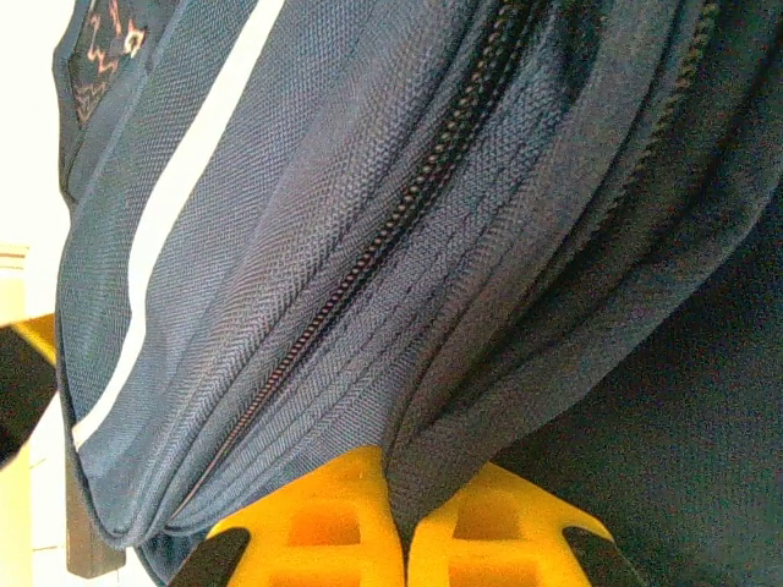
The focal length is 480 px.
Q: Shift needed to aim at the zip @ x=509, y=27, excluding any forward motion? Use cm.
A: 1.4 cm right, then 7.6 cm up
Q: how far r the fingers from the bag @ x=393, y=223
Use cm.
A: 4.9 cm
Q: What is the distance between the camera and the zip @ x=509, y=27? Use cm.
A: 6.7 cm
